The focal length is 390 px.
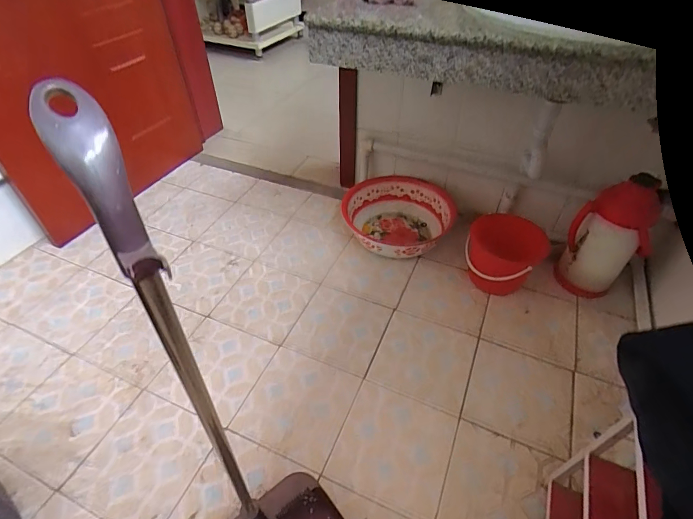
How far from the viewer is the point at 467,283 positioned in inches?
48.12

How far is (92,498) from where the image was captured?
0.814 meters

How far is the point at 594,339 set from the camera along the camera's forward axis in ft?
3.575

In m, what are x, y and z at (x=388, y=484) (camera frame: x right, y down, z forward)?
(0.090, 0.483, 0.835)

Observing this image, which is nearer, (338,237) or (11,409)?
(11,409)

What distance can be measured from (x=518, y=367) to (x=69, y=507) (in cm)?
107.8

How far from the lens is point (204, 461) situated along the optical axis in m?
0.877

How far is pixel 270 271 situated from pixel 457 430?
0.706 meters

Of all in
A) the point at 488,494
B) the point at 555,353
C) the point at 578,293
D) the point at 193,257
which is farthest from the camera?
the point at 193,257

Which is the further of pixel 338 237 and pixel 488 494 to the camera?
pixel 338 237

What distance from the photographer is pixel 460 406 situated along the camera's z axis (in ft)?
3.128

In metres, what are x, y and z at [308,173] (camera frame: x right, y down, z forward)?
(-0.166, -0.373, 1.695)

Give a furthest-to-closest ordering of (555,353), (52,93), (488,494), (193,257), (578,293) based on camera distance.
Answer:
1. (193,257)
2. (578,293)
3. (555,353)
4. (488,494)
5. (52,93)

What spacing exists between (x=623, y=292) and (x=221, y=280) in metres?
1.255

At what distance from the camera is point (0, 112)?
0.992m

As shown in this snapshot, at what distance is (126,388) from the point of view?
990 mm

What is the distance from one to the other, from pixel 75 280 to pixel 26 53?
64.3cm

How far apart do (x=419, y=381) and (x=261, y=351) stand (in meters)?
0.429

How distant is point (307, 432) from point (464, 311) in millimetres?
557

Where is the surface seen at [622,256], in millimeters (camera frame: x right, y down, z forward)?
(767, -9, 1083)

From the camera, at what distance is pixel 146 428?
0.916m

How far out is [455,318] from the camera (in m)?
1.123

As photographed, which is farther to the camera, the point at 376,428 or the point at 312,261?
the point at 312,261
